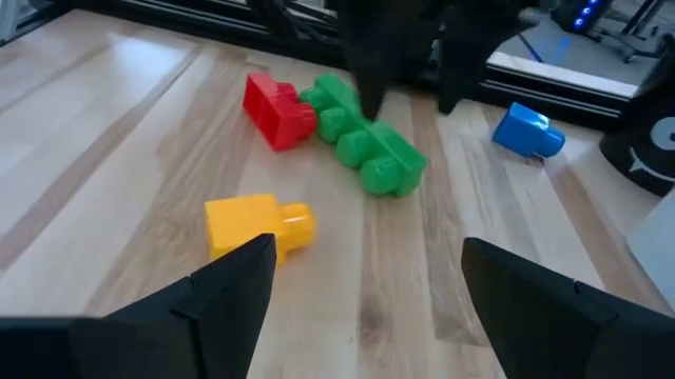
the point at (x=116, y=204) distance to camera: 20.5 cm.
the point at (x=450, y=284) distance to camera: 21.5 cm.
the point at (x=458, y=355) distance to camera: 18.4 cm.
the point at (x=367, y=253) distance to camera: 21.8 cm.
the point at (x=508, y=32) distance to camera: 21.0 cm.
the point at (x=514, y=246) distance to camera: 24.9 cm.
